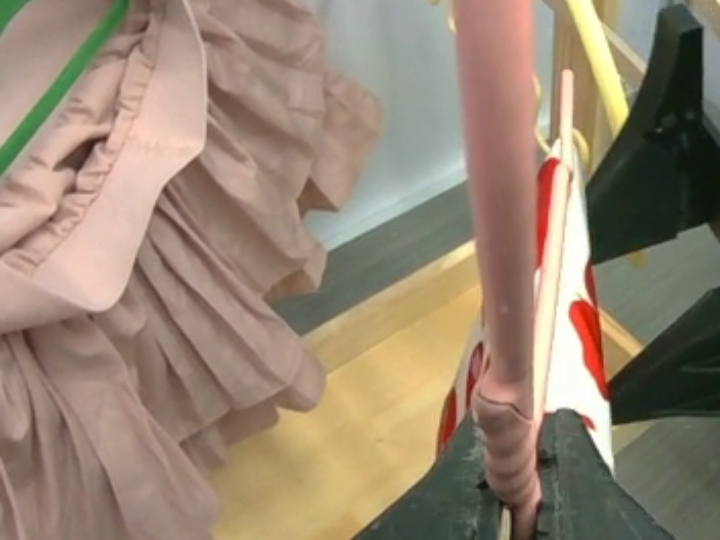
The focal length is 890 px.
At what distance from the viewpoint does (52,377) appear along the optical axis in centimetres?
41.7

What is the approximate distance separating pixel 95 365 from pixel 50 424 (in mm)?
32

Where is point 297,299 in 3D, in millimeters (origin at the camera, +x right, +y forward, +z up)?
(-55, 883, -29)

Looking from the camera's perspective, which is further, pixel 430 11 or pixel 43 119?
pixel 430 11

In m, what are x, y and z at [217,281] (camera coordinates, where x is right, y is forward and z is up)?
(-0.076, 0.521, -0.006)

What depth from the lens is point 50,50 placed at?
0.429 m

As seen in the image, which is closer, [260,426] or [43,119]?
[43,119]

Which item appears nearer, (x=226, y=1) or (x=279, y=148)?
(x=226, y=1)

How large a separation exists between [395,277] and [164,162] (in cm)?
48.1

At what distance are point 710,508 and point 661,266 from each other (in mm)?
271

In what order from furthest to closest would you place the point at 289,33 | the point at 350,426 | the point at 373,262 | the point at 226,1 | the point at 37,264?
the point at 373,262 → the point at 350,426 → the point at 289,33 → the point at 226,1 → the point at 37,264

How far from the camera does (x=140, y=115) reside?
45.7cm

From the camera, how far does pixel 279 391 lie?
1.936 feet

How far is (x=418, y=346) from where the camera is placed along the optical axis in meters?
0.829

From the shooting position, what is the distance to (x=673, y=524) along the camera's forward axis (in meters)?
0.688

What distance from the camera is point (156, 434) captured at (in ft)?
1.561

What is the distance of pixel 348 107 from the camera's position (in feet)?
2.225

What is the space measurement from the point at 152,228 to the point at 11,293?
118 millimetres

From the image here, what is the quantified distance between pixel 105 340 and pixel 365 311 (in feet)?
1.313

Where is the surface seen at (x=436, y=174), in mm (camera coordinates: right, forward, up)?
(88, 985, 106)

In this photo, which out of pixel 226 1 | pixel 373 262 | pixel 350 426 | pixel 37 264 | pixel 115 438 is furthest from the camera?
pixel 373 262

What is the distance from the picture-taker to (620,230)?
360mm

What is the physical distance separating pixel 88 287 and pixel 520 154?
1.121 feet
